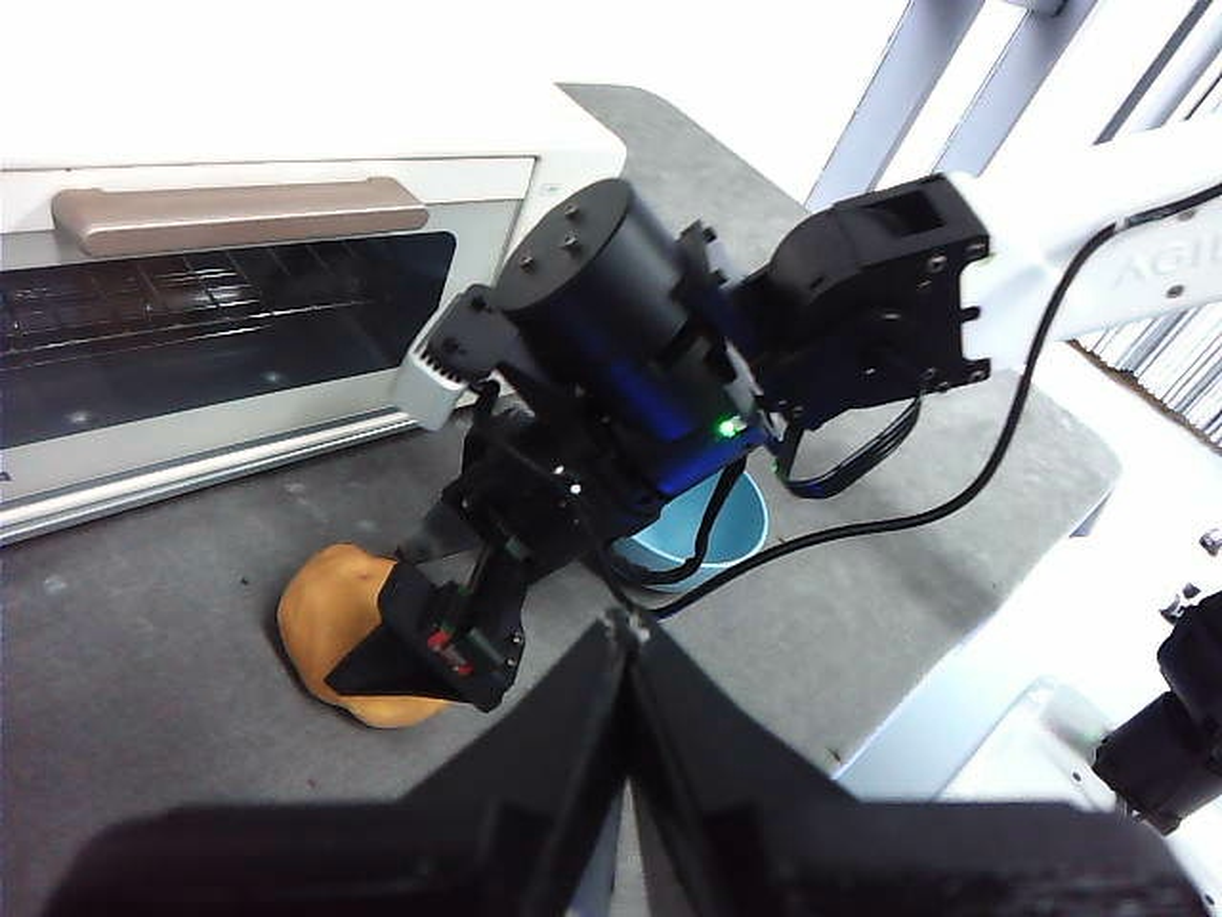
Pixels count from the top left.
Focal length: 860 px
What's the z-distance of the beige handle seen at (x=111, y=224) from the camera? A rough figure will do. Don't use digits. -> Twenty-nine centimetres
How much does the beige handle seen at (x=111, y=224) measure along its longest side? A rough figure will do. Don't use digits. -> Thirteen centimetres
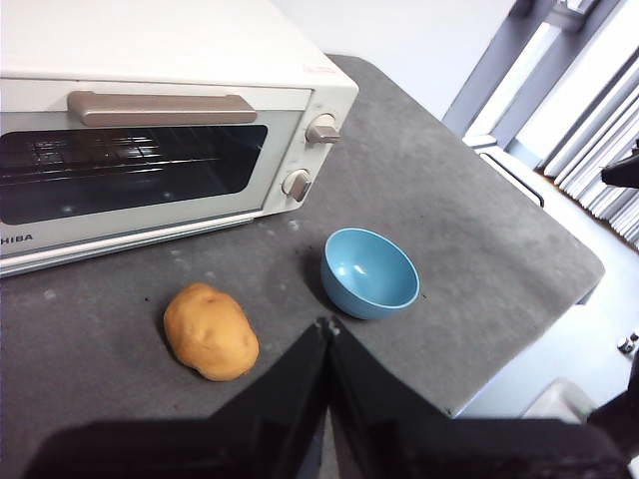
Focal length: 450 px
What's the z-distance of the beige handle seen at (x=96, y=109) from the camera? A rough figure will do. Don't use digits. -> Twenty-nine centimetres
